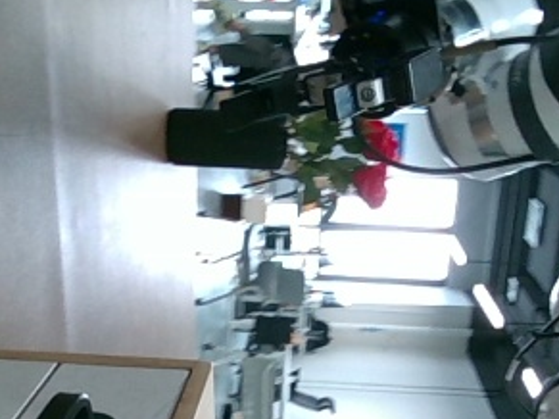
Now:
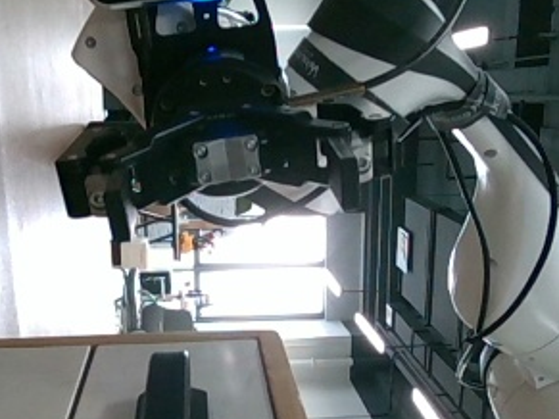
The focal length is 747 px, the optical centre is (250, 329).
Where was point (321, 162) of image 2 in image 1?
moved
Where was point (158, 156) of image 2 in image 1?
moved
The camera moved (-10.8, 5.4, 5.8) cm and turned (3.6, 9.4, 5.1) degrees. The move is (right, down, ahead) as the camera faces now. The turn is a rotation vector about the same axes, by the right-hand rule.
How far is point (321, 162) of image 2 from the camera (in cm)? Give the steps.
In image 1: it moved, so can't triangulate
Depth ≈ 37.4 cm
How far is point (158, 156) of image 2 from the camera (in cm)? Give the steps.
In image 1: it moved, so can't triangulate
Depth ≈ 36.1 cm
